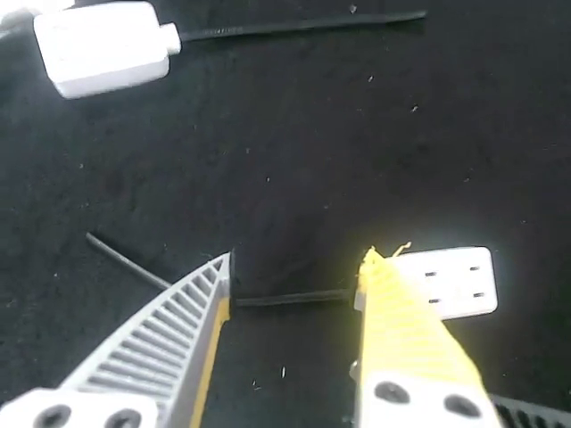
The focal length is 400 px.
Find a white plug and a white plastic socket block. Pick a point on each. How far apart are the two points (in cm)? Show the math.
White plug: at (108, 46), depth ≈ 18.0 cm
White plastic socket block: at (455, 276), depth ≈ 18.4 cm
Offset across the image ≈ 18.6 cm
Depth offset = 18.4 - 18.0 = 0.4 cm
Straight-line distance = sqrt(offset across the image^2 + depth offset^2) = sqrt(18.6^2 + 0.4^2) = 18.6 cm
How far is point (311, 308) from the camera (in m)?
0.190
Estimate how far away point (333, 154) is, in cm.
20.6
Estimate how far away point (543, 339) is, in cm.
20.4
